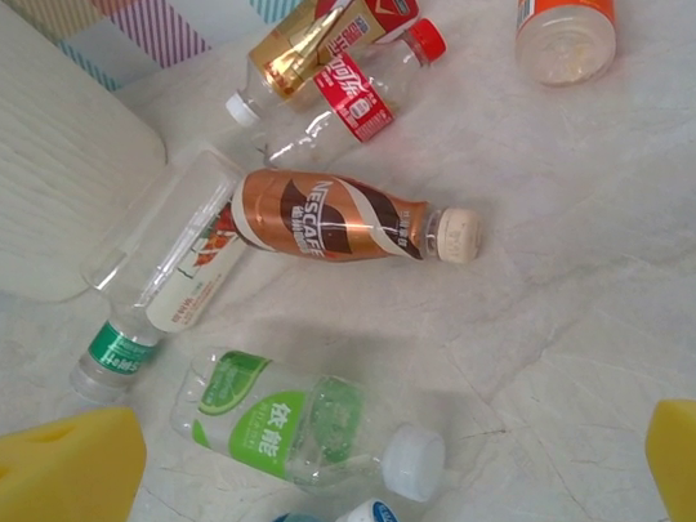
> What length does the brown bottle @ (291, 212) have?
6.5 inches
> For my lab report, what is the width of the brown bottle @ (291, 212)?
1.9 inches
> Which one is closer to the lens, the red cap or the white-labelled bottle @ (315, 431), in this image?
the white-labelled bottle
